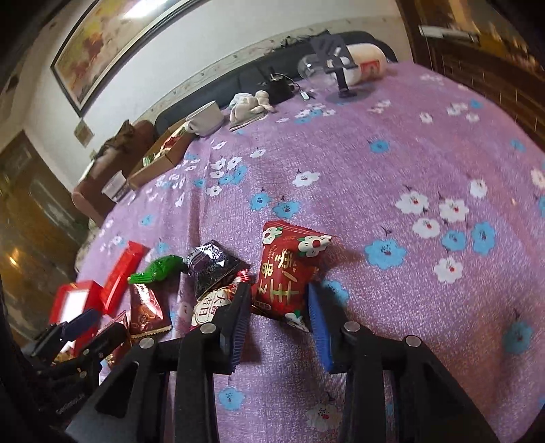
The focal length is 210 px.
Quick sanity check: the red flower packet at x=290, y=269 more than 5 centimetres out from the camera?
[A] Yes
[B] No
[A]

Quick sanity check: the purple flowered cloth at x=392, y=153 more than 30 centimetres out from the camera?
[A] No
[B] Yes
[A]

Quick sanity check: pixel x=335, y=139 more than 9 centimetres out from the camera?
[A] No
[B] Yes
[B]

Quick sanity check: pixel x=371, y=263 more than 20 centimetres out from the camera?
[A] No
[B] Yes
[A]

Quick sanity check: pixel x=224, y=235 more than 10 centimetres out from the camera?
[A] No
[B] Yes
[B]

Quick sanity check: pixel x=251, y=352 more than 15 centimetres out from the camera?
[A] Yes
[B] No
[B]

